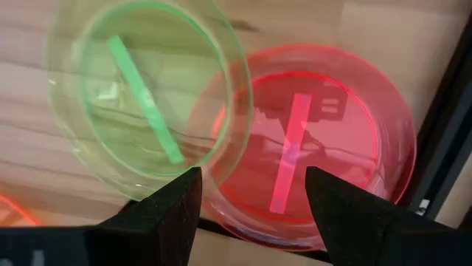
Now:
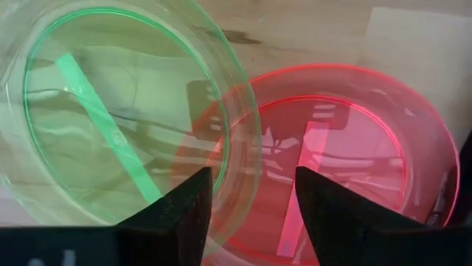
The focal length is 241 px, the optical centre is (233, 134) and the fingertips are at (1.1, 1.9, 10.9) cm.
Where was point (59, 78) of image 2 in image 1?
[109, 55]
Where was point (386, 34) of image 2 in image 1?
[357, 23]
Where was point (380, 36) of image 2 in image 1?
[352, 25]
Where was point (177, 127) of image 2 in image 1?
[191, 96]
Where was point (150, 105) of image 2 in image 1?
[172, 78]
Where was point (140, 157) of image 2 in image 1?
[164, 120]
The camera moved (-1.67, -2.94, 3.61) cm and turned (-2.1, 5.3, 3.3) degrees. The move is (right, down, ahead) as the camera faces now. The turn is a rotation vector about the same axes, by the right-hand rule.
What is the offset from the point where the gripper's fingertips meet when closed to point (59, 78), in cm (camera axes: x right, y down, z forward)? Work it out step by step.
Match in image 1: (109, 55)
Lens distortion: small
With the camera's turn undone = (109, 55) rotated by (2.1, -5.3, -3.3) degrees = (72, 49)
Disparity in y = 49 - 78 = -29 px
Pixels from centre = 49 - 134 = -85 px
Depth = (focal length * move down - pixels from centre * move ahead) / disparity = (241 * (-2.94) - (-85) * 3.61) / (-29) = (-708.54 - (-306.85)) / (-29) = -401.69 / (-29) = 13.9 cm
Right of the camera ≈ -10.2 cm
Down from the camera ≈ -3.3 cm
From the fingertips = (right, down, depth) - fingertips = (-10.2, -3.3, 13.9) - (1.1, 1.9, 10.9) = (-11.3, -5.2, 3.0) cm
Between the fingers? no
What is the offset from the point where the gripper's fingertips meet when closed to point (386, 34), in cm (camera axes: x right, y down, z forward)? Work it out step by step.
Match in image 1: (357, 23)
Lens distortion: small
With the camera's turn undone = (357, 23) rotated by (2.1, -5.3, -3.3) degrees = (325, 11)
Disparity in x = 325 - 386 = -61 px
Pixels from centre = 325 - 233 = 92 px
Depth = (focal length * move right - pixels from centre * move ahead) / disparity = (241 * (-1.67) - 92 * 3.61) / (-61) = (-402.47 - 332.12) / (-61) = -734.59 / (-61) = 12.0 cm
Right of the camera = (x - centre x) * depth / focal length = (386 - 233) * 12.0 / 241 = 7.6 cm
Down from the camera = (y - centre y) * depth / focal length = (34 - 134) * 12.0 / 241 = -5.0 cm
From the fingertips = (right, down, depth) - fingertips = (7.6, -5.0, 12.0) - (1.1, 1.9, 10.9) = (6.5, -6.9, 1.1) cm
Between the fingers? no
